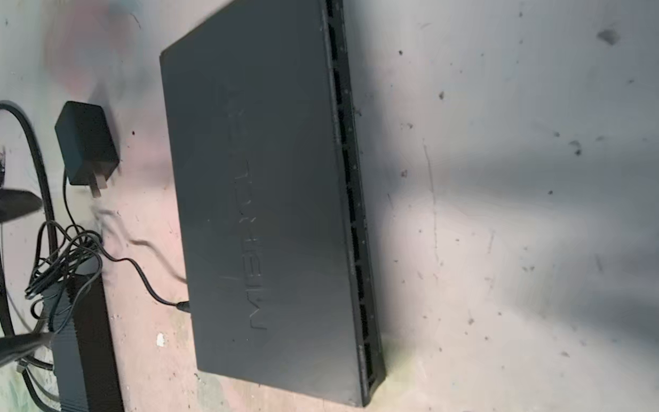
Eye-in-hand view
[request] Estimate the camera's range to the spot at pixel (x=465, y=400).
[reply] Around 13.4 centimeters
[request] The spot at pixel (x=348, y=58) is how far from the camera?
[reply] Around 15.7 centimeters
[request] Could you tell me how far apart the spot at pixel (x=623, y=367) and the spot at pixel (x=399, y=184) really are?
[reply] Around 8.7 centimeters
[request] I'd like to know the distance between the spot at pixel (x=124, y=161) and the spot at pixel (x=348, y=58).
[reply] Around 19.9 centimeters
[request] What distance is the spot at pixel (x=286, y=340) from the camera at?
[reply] Around 14.5 centimeters
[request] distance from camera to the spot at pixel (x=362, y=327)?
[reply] Around 13.3 centimeters
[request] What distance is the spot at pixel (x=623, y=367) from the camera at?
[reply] Around 11.0 centimeters
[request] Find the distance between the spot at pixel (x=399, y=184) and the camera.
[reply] Around 14.6 centimeters
